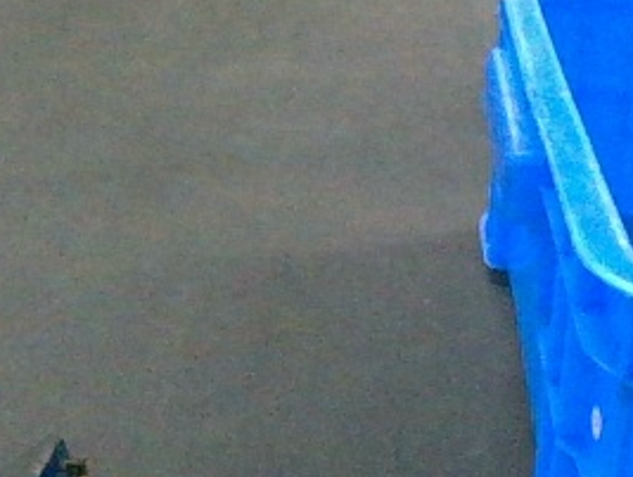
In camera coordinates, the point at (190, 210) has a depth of 61.1 centimeters.
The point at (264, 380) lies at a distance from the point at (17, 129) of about 36.9 centimeters.
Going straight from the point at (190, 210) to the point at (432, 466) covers 27.1 centimeters.
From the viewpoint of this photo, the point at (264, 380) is 45.6 centimeters away.
